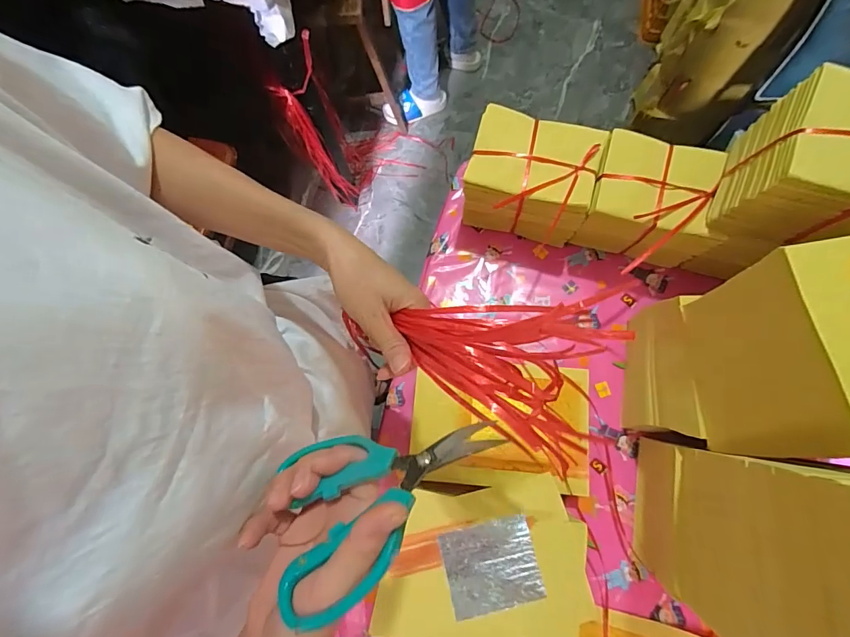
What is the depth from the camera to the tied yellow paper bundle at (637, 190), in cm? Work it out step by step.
Opposite edges: (589, 206), (721, 240)
Actual span parallel to the image plane ~ 18.9 cm
Apparent span = sqrt((721 - 589)**2 + (240 - 206)**2) = 136 px
Focal length ~ 420 px
Distance = focal length * actual span / apparent span = 420 * 18.9 / 136 = 58.4 cm
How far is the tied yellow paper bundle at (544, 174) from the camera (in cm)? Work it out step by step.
Opposite edges: (467, 165), (593, 195)
Actual span parallel to the image plane ~ 18.7 cm
Apparent span = sqrt((593 - 467)**2 + (195 - 165)**2) = 130 px
Distance = focal length * actual span / apparent span = 420 * 18.7 / 130 = 60.4 cm
